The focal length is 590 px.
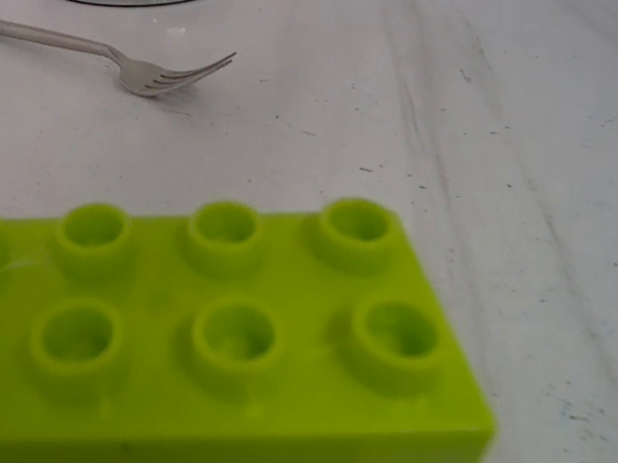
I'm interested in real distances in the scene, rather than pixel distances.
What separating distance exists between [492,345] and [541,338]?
14 millimetres

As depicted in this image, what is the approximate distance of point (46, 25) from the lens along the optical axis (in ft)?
0.953

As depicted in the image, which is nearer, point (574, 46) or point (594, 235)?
point (594, 235)

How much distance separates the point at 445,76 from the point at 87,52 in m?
0.168

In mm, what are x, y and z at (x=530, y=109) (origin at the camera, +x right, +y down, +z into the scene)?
(89, -50, 280)

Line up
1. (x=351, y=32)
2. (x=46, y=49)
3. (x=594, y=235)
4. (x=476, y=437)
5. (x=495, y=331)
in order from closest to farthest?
1. (x=476, y=437)
2. (x=495, y=331)
3. (x=594, y=235)
4. (x=46, y=49)
5. (x=351, y=32)

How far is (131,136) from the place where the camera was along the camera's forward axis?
0.728ft

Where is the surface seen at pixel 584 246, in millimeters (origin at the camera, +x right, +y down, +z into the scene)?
(81, 3, 212)

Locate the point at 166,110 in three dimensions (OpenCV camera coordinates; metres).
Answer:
(-0.060, -0.047, 0.239)

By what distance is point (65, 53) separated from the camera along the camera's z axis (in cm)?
26.9

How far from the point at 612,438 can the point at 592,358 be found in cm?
2.3

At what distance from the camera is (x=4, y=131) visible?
0.213 meters

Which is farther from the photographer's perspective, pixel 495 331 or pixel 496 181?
pixel 496 181

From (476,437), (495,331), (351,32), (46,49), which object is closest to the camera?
(476,437)

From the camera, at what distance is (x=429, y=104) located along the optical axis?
27.3cm

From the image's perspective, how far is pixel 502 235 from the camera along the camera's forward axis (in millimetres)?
209

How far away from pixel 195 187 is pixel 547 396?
0.114 metres

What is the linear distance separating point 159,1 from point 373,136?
0.167 m

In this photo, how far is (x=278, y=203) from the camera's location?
0.669 feet

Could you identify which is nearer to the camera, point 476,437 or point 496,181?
point 476,437

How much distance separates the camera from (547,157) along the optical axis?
25.1 cm

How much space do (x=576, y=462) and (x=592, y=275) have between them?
66mm

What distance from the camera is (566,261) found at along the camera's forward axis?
20.4 cm
